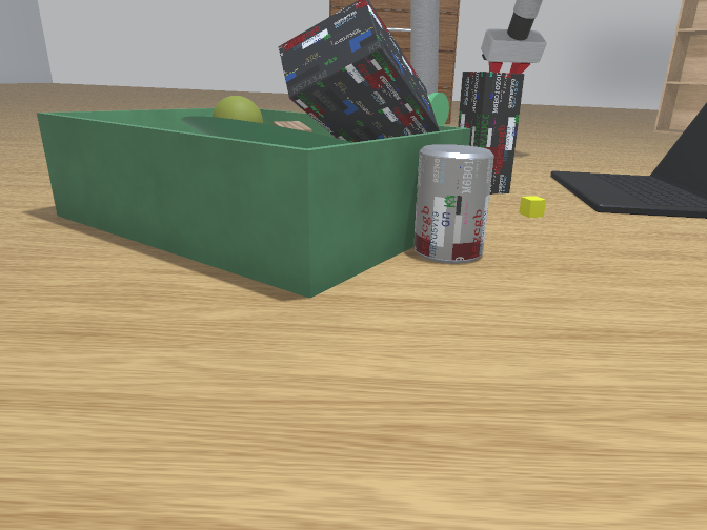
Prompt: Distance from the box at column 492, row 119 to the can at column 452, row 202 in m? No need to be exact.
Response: Around 0.36 meters.

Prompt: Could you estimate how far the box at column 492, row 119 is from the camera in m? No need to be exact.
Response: Estimated at 0.76 meters.

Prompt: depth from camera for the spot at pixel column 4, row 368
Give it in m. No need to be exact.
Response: 0.32 meters, roughly.

